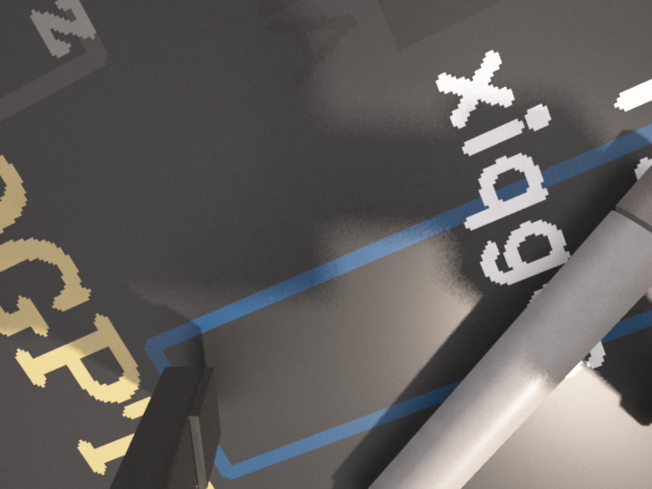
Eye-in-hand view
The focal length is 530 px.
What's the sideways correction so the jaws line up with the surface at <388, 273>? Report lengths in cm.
left 1.1 cm
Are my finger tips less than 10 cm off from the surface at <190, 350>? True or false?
true
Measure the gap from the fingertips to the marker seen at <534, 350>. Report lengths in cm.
~2.4 cm
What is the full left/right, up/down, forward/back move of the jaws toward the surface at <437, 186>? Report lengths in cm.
left 0.2 cm, up 4.4 cm and forward 1.2 cm
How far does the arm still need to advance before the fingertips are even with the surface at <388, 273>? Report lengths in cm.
~1.0 cm
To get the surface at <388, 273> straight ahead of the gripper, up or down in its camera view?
up
